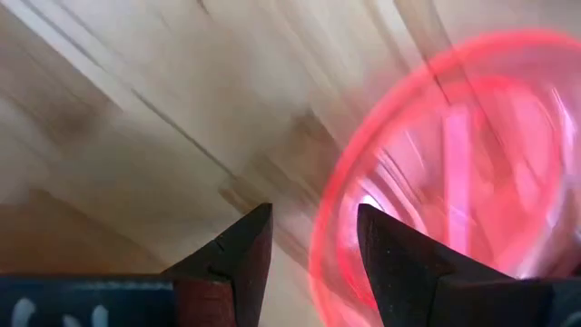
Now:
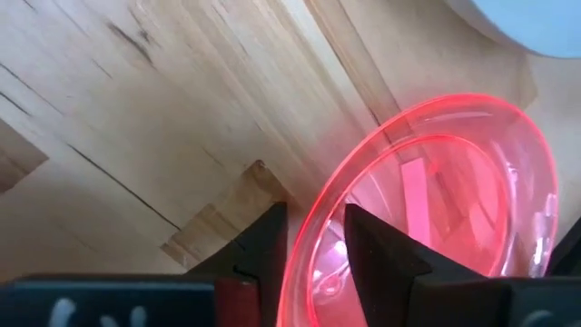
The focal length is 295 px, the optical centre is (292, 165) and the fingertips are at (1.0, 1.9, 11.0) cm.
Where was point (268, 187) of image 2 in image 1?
[317, 135]
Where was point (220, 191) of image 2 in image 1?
[272, 140]
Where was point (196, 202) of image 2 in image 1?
[249, 148]
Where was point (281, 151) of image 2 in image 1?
[329, 97]
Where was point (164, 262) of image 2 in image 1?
[222, 204]
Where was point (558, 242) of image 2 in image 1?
out of view
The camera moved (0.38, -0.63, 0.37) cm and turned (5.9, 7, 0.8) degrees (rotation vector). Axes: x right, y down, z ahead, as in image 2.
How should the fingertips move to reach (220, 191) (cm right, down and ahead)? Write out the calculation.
In image 1: (272, 140)
Lens distortion: small
Corrected for the turn = (272, 140) rotated by (-5.9, -7, -0.8) degrees = (235, 171)
Parallax in y = 171 - 191 = -20 px
Pixels from centre = 171 - 165 = 6 px
Depth = (focal length * move down - pixels from centre * move ahead) / parallax = (295 * (-0.63) - 6 * 0.37) / (-20) = (-185.85 - 2.22) / (-20) = -188.07 / (-20) = 9.4 cm
Right of the camera = (x - centre x) * depth / focal length = (220 - 292) * 9.4 / 295 = -2.3 cm
Down from the camera = (y - centre y) * depth / focal length = (191 - 165) * 9.4 / 295 = 0.8 cm
From the fingertips = (right, down, depth) - fingertips = (-2.3, 0.8, 9.4) - (1.0, 1.9, 11.0) = (-3.3, -1.1, -1.6) cm
Is that point where the fingertips would close? maybe
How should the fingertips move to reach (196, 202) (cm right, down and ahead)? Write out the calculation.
In image 1: (249, 148)
Lens distortion: small
Corrected for the turn = (249, 148) rotated by (-5.9, -7, -0.8) degrees = (211, 179)
Parallax in y = 179 - 202 = -23 px
Pixels from centre = 179 - 165 = 14 px
Depth = (focal length * move down - pixels from centre * move ahead) / parallax = (295 * (-0.63) - 14 * 0.37) / (-23) = (-185.85 - 5.18) / (-23) = -191.03 / (-23) = 8.3 cm
Right of the camera = (x - centre x) * depth / focal length = (196 - 292) * 8.3 / 295 = -2.7 cm
Down from the camera = (y - centre y) * depth / focal length = (202 - 165) * 8.3 / 295 = 1.0 cm
From the fingertips = (right, down, depth) - fingertips = (-2.7, 1.0, 8.3) - (1.0, 1.9, 11.0) = (-3.7, -0.9, -2.7) cm
Is that point where the fingertips would close? maybe
